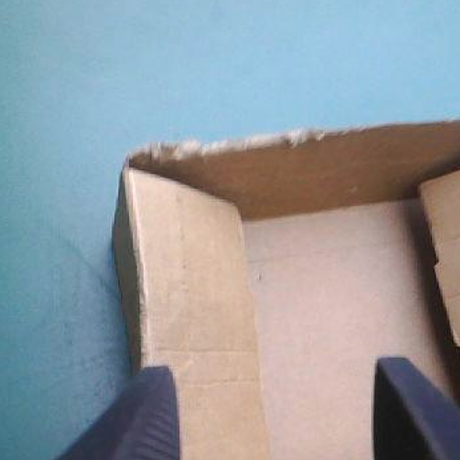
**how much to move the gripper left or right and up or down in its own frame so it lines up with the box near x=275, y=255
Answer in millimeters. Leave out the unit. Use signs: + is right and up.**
(6, -107)

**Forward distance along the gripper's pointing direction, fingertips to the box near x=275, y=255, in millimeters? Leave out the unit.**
334

